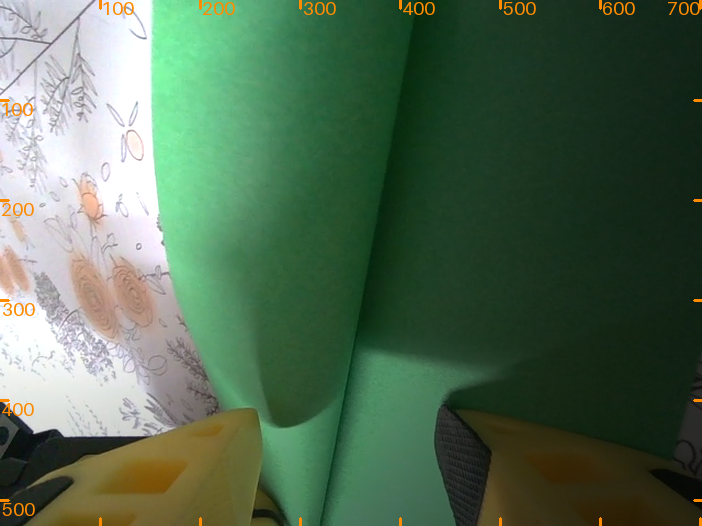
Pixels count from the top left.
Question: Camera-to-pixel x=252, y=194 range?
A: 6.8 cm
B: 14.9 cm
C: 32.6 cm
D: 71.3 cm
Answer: A: 6.8 cm

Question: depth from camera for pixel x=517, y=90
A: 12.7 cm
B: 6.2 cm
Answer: B: 6.2 cm

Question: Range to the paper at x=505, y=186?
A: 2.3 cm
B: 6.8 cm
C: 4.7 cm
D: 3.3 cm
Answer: B: 6.8 cm

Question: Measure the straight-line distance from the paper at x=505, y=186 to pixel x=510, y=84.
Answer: 1.5 cm

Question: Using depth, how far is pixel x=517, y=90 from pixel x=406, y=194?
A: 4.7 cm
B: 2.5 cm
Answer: B: 2.5 cm

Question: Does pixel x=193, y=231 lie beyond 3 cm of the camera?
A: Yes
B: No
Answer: A: Yes

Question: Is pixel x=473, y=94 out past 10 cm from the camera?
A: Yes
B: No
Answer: B: No

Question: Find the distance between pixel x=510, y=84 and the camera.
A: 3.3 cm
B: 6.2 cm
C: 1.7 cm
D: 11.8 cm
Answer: B: 6.2 cm

